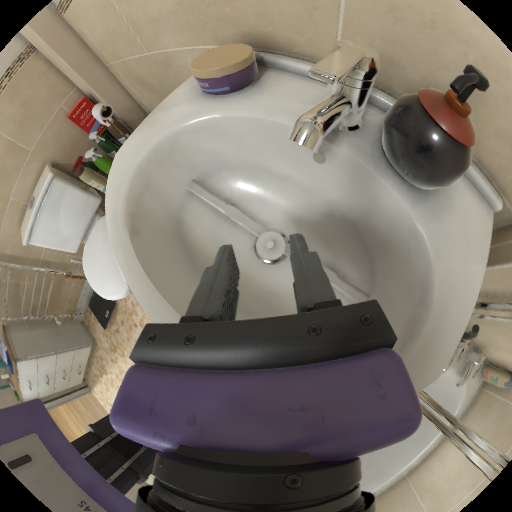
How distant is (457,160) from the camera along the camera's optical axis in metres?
0.09

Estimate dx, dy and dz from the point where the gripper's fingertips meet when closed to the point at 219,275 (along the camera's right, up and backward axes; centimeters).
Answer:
(-2.7, -1.2, 3.9)

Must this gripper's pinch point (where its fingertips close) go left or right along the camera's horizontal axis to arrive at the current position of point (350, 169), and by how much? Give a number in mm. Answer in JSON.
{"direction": "right", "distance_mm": 106}

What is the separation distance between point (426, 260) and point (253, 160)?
0.27 meters

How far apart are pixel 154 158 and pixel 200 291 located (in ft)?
0.79

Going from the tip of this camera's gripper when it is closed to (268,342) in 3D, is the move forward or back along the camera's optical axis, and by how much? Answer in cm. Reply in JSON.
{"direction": "back", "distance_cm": 9.6}

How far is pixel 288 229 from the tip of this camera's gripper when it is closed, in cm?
15.9

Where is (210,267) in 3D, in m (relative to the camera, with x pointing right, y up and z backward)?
(-0.029, -0.007, -0.123)

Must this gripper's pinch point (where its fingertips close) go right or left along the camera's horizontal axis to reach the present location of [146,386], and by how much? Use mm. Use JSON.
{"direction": "left", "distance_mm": 40}

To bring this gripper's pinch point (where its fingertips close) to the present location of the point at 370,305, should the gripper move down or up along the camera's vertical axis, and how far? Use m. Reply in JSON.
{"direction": "down", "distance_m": 0.018}

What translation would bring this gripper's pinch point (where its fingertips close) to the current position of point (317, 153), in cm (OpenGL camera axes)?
(7.0, 12.5, -5.8)

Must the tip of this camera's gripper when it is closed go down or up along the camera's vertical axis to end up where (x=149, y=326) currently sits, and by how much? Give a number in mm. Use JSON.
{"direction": "down", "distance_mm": 31}

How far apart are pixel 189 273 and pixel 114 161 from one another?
8.85 inches

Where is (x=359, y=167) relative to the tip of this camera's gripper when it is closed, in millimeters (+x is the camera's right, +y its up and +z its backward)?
(113, 100, -35)

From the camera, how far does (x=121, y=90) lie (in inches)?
20.10

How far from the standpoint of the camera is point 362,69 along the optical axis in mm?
95

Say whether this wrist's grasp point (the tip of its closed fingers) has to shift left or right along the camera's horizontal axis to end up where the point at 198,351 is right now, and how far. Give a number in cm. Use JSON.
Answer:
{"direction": "left", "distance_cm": 2.5}

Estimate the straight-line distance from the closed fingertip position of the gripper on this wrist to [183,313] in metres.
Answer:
0.11

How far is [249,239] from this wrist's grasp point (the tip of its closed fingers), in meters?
0.16

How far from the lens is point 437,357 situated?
0.14 metres
